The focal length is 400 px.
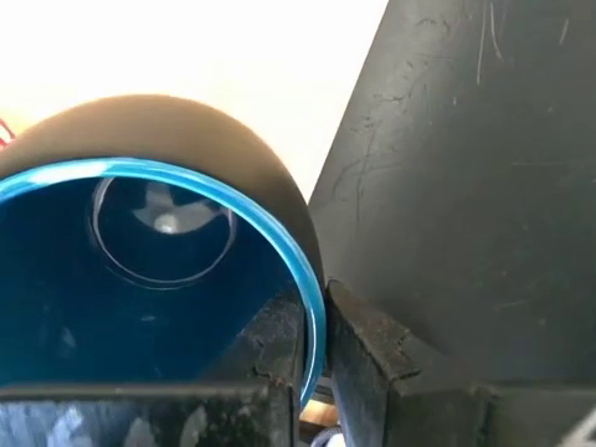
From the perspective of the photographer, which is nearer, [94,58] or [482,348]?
[94,58]

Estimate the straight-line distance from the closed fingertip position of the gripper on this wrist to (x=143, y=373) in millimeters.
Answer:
66

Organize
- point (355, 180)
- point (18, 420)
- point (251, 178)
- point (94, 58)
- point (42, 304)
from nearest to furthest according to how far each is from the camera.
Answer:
point (18, 420) → point (251, 178) → point (42, 304) → point (94, 58) → point (355, 180)

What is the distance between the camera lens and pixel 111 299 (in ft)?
0.47

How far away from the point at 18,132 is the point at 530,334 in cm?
33.3

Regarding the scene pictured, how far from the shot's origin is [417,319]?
0.28 m

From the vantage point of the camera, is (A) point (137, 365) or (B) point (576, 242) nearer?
(A) point (137, 365)

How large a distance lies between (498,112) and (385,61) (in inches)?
2.90

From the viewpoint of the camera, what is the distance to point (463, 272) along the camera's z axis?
0.882ft

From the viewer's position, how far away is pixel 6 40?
162mm

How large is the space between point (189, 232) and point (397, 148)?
139 mm

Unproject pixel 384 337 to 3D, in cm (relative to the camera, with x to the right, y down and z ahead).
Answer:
(1.5, 2.1, 7.3)

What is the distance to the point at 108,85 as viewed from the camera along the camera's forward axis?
0.563ft

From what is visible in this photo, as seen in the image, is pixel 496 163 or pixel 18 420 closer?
pixel 18 420

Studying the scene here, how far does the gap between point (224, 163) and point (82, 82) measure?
12.6 centimetres

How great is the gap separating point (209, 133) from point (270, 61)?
96 millimetres

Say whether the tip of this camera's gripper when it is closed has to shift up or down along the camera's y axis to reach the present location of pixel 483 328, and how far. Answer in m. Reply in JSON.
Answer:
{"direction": "down", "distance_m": 0.052}

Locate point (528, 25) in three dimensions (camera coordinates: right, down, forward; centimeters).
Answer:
(12.6, -10.8, 22.6)

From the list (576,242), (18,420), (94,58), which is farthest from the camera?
(576,242)

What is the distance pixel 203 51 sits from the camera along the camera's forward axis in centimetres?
17.2

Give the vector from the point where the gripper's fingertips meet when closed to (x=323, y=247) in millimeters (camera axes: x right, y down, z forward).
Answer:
(11, -5, 146)

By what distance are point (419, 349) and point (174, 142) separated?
0.203 feet

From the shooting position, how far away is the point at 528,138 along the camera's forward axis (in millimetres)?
245

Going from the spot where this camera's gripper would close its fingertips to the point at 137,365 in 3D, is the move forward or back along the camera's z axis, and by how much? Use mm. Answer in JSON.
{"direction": "forward", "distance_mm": 22}

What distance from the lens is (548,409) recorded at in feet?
0.12

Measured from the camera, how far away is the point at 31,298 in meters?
0.12

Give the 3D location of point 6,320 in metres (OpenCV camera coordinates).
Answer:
(-0.084, 0.028, 0.110)
